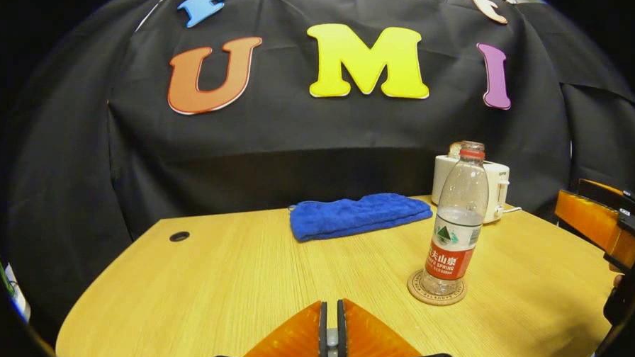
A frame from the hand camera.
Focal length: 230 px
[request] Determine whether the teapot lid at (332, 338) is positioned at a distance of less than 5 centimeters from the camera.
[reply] no
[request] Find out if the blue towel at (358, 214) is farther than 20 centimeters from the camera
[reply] yes
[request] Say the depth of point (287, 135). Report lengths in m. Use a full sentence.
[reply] Relative to the camera, point (287, 135) sits at a depth of 0.589 meters.
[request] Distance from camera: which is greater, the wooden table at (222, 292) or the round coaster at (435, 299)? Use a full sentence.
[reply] Measured from the camera, the farther of the wooden table at (222, 292) and the round coaster at (435, 299) is the wooden table.
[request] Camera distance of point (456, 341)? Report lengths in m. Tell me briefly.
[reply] The distance from the camera to point (456, 341) is 0.148 meters.
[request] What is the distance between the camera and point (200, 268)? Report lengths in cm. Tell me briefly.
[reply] Point (200, 268) lies at roughly 33.9 centimeters from the camera.
